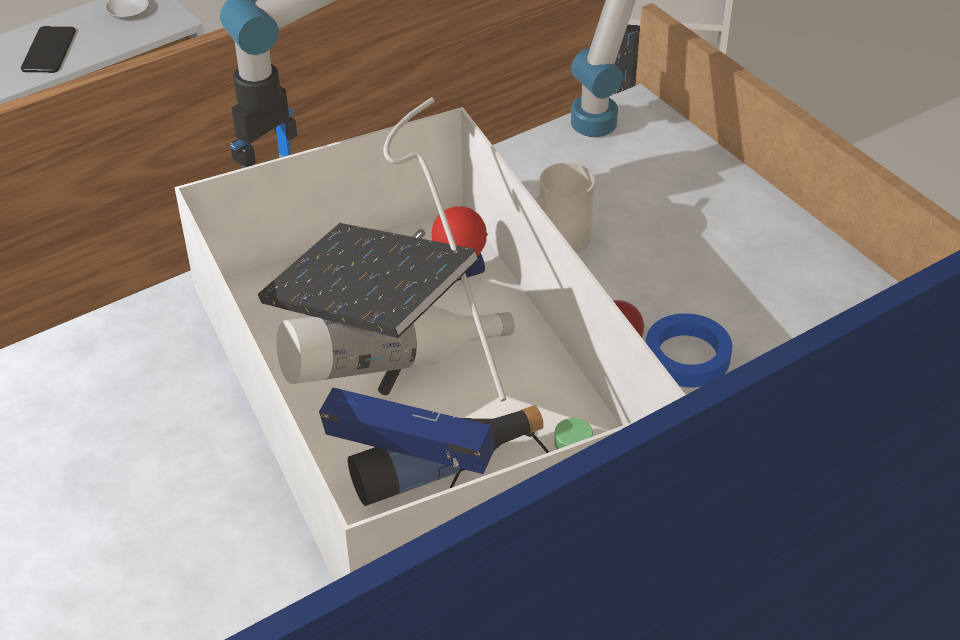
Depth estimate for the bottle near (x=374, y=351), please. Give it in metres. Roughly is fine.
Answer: 1.7 m
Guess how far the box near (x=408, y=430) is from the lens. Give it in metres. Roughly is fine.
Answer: 1.6 m
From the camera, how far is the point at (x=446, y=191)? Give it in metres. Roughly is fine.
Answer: 2.0 m
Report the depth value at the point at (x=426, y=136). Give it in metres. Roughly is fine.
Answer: 2.0 m
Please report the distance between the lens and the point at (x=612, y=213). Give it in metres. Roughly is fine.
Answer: 2.1 m
